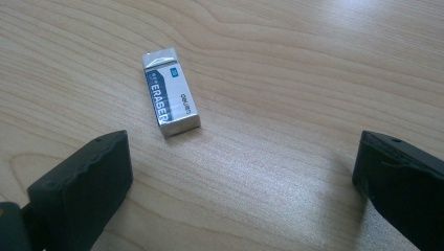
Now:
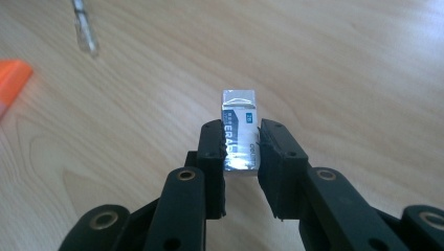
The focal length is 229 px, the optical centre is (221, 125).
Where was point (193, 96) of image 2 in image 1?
[95, 13]
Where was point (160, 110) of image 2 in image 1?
[56, 31]
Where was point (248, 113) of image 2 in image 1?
moved
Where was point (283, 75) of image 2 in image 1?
out of view
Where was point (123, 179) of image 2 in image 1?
[13, 105]
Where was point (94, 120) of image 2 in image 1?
out of view
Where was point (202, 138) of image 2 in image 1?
on the gripper
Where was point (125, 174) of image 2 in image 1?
[16, 100]
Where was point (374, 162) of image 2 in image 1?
[291, 38]
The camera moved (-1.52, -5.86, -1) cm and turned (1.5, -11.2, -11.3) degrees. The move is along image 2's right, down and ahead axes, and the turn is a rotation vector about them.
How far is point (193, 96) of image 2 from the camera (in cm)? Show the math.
Match in image 1: (95, 13)
Lens distortion: small
Without the rotation = (95, 13) rotated by (-1.5, 11.2, 11.3) degrees = (170, 12)
Parallax in y = 12 - 96 = -84 px
Pixels from centre = 12 - 125 = -113 px
Depth = (focal length × move down - pixels from centre × move ahead) / parallax = (229 × (-5.86) - (-113) × (-1)) / (-84) = (-1341.94 - 113) / (-84) = -1454.94 / (-84) = 17.3 cm
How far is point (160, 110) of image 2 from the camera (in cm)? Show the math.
Match in image 1: (56, 31)
Lens distortion: small
Without the rotation = (56, 31) rotated by (-1.5, 11.2, 11.3) degrees = (135, 24)
Parallax in y = 24 - 110 = -86 px
Pixels from centre = 24 - 125 = -101 px
Depth = (focal length × move down - pixels from centre × move ahead) / parallax = (229 × (-5.86) - (-101) × (-1)) / (-86) = (-1341.94 - 101) / (-86) = -1442.94 / (-86) = 16.8 cm
